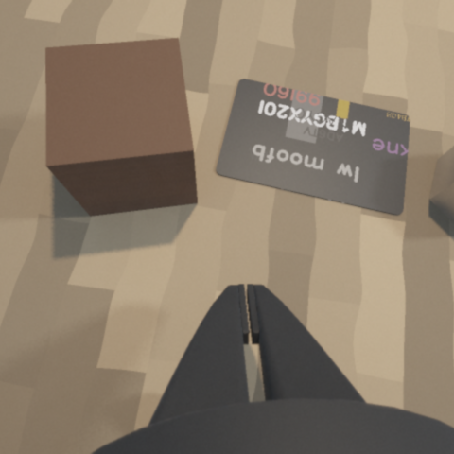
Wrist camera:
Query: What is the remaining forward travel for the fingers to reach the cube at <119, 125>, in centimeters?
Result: Looking down the gripper's axis, the fingertips are behind the cube at <119, 125> by 2.4 cm.
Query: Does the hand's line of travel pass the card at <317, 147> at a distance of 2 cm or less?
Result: No
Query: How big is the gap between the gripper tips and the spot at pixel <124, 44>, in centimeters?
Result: The spot at pixel <124, 44> is located 9.5 cm from the end effector's fingertips.
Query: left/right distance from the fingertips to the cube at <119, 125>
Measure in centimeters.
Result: Measured sideways from the fingers, the position of the cube at <119, 125> is 4.0 cm left.
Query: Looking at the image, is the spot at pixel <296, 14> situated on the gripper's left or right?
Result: From the hand's current position, the spot at pixel <296, 14> is to the right.
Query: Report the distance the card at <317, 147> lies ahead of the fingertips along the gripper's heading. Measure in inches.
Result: For the fingertips to be even with the card at <317, 147>, the arm must advance 2.7 in.
